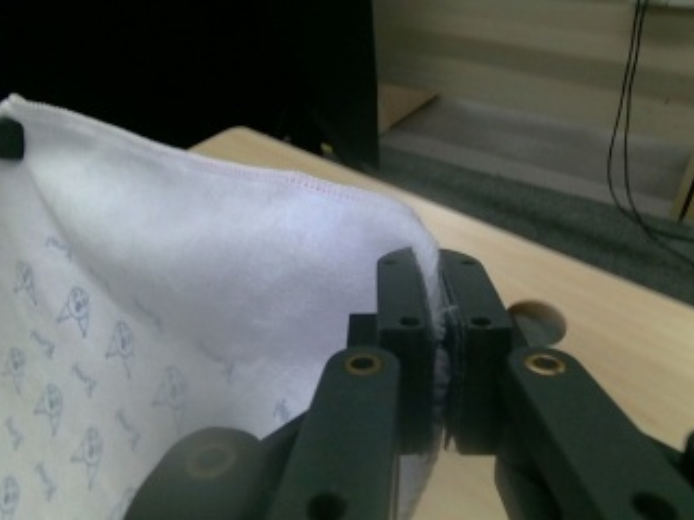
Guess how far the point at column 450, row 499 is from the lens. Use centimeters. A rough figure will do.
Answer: 28
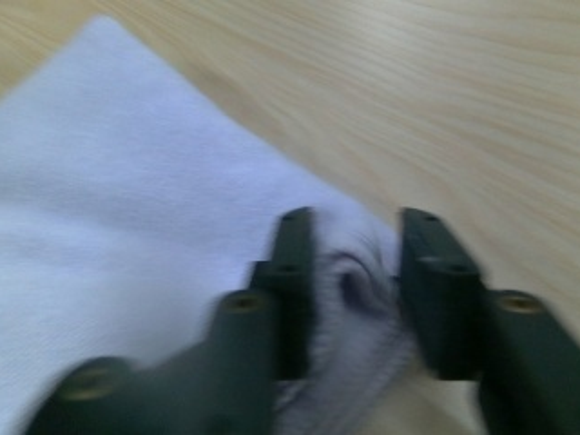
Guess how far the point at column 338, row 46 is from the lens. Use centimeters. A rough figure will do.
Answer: 19
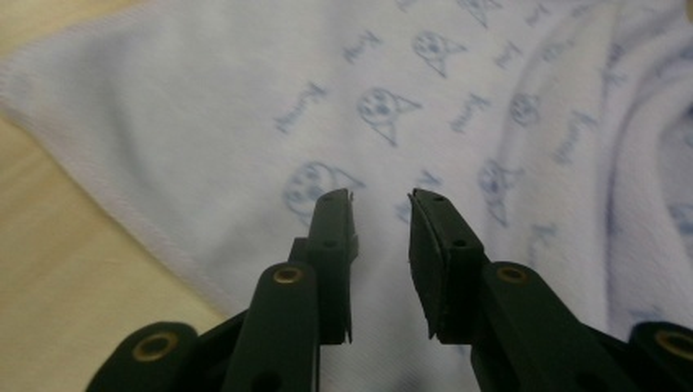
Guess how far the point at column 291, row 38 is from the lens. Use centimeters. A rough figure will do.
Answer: 17
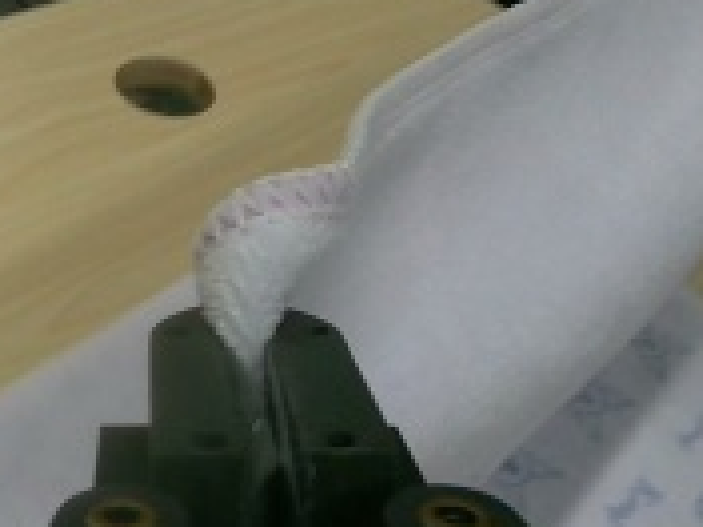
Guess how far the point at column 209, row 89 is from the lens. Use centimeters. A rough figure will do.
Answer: 43
